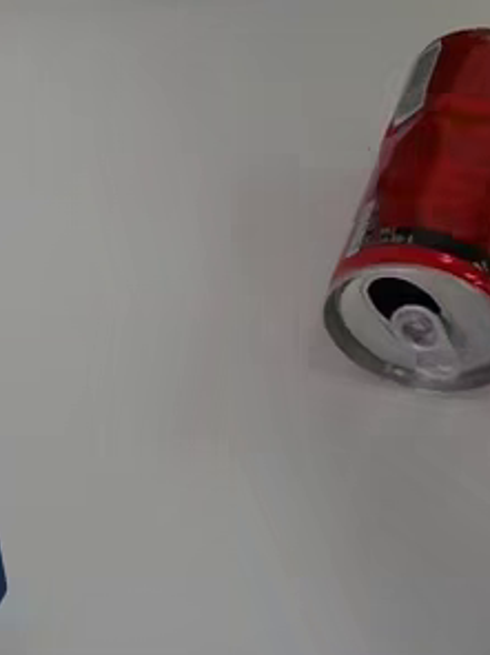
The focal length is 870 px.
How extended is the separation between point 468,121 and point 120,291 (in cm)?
12.7

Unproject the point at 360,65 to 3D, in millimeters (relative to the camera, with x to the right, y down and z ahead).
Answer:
(47, -106, 345)

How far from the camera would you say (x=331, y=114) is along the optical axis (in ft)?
1.082

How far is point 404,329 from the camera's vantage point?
22.9cm

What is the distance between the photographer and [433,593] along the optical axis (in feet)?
0.683

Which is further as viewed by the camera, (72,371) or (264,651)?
(72,371)

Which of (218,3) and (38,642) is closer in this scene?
(38,642)

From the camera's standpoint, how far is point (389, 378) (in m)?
0.247

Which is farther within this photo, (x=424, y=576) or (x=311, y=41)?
(x=311, y=41)

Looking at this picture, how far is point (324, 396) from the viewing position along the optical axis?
0.250 metres

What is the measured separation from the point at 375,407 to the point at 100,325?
0.096 metres

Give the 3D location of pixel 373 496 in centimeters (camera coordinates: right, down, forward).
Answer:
(3.4, 4.4, 22.7)

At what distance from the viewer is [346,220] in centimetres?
29.2

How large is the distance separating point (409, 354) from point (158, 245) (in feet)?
0.353

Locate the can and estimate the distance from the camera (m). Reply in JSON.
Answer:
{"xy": [451, 185], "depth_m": 0.223}

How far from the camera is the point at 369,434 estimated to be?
0.239 meters

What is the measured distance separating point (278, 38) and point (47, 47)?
108 mm

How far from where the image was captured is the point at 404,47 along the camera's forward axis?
34.7cm
